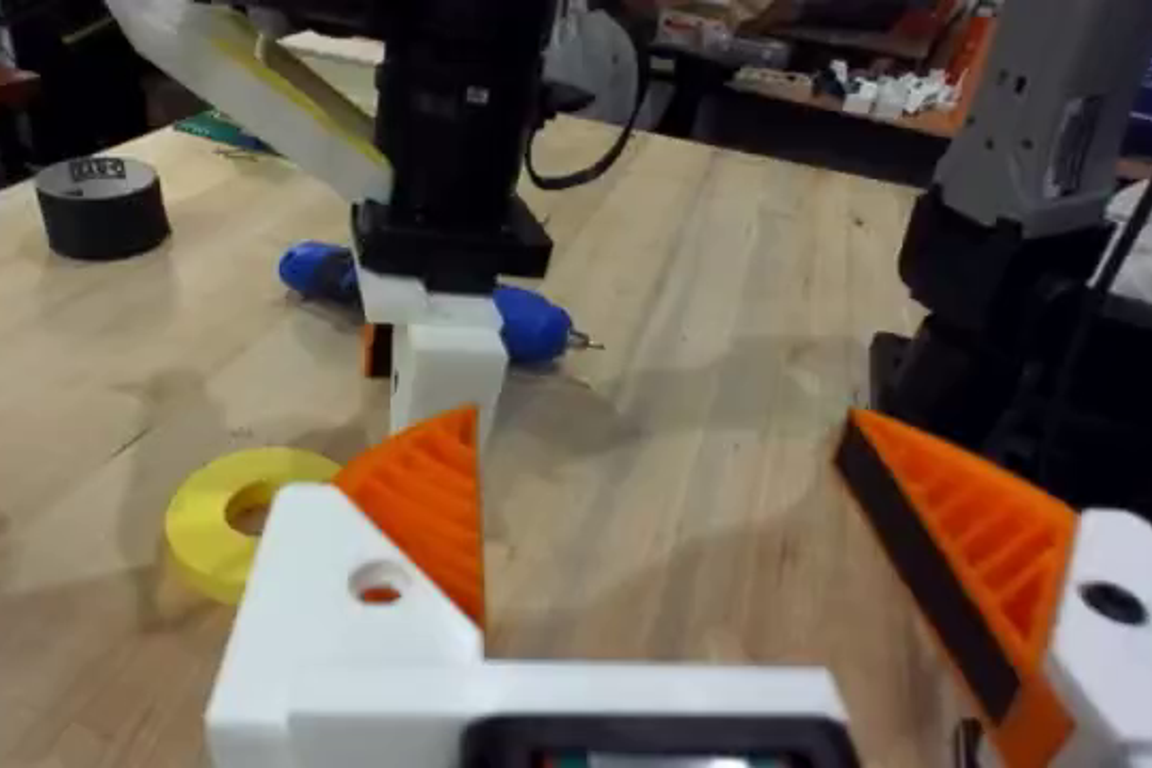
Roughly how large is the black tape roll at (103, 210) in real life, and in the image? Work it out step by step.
True size: about 8.3 cm
Edges: (43, 221), (161, 194)
Size in the image = sqrt((161 - 43)^2 + (221 - 194)^2) = 121 px
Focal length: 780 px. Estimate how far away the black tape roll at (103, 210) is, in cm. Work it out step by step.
Depth = focal length * true size / size in the image = 780 * 8.3 / 121 = 53.5 cm
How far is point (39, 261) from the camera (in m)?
0.563
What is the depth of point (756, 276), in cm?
64.8
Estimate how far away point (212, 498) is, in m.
0.365
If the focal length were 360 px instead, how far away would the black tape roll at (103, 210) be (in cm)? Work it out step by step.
Depth = focal length * true size / size in the image = 360 * 8.3 / 121 = 24.7 cm
